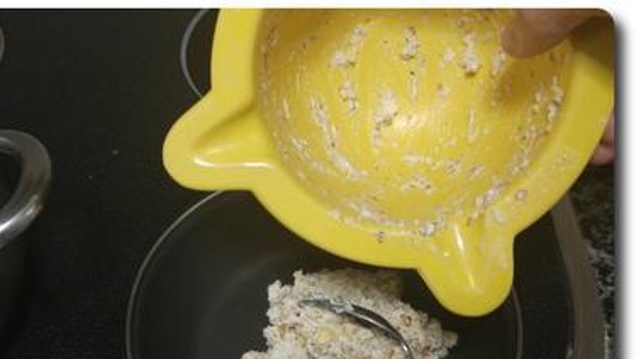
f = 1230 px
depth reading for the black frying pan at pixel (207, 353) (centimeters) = 64.4
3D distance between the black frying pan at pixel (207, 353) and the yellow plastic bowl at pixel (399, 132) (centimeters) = 15.1
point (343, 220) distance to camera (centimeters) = 56.8
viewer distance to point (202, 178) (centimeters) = 56.3
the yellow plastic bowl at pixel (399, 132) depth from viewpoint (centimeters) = 61.4
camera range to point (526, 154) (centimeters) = 57.9
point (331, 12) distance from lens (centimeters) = 59.9
